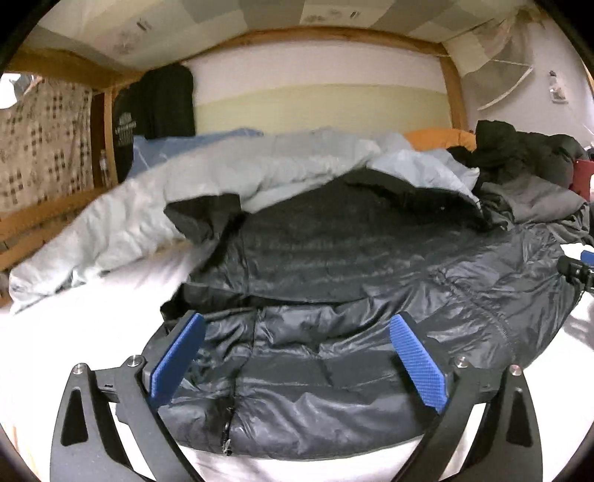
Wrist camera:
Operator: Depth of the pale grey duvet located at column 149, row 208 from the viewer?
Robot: About 54.3 cm.
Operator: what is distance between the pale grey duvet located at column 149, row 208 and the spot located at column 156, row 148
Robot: About 52.0 cm.
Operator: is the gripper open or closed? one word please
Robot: open
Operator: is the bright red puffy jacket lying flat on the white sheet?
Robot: the puffy jacket on the white sheet is black, not bright red.
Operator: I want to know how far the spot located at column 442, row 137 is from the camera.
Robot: About 82.9 cm.
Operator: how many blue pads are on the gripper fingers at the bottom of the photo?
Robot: two
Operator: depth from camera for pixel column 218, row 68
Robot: About 82.1 cm.
